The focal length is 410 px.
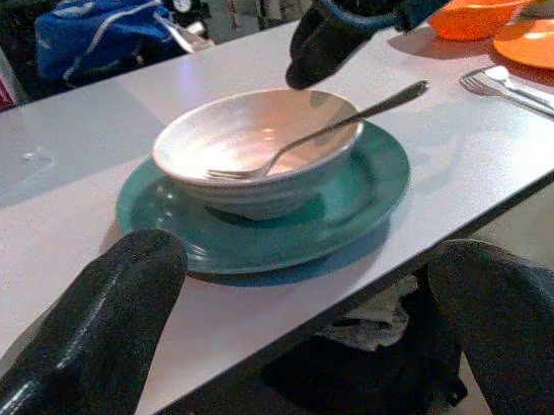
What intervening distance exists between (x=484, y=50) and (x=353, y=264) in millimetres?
445

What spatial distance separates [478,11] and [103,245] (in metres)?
0.54

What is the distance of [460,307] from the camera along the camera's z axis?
0.301 feet

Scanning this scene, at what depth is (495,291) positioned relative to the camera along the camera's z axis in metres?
0.08

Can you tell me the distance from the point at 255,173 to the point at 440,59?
0.36 m

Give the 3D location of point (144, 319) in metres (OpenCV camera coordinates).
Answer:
(-0.025, 0.021, 0.077)

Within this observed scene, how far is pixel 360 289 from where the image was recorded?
10.05 inches

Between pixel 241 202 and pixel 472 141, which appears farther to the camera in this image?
pixel 472 141

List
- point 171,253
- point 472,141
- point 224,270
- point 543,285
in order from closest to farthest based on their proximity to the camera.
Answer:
point 543,285 < point 171,253 < point 224,270 < point 472,141

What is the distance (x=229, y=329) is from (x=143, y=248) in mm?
172

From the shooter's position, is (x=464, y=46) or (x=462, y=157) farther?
(x=464, y=46)

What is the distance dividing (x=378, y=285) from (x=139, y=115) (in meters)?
0.40

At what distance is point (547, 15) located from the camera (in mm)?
633

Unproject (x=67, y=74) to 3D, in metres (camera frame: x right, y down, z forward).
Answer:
(-0.393, -0.250, 0.773)

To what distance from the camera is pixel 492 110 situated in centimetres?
41.6

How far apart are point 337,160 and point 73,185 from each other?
285 mm

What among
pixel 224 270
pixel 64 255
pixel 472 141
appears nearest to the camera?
pixel 224 270

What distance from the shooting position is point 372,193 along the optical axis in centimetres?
30.0

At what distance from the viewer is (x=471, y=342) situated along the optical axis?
8.8 cm

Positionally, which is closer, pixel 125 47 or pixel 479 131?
pixel 479 131

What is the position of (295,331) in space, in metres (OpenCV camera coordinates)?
(0.011, 0.072, 0.239)

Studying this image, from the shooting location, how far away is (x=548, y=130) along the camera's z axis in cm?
37.3

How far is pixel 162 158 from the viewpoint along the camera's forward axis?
28.3 cm
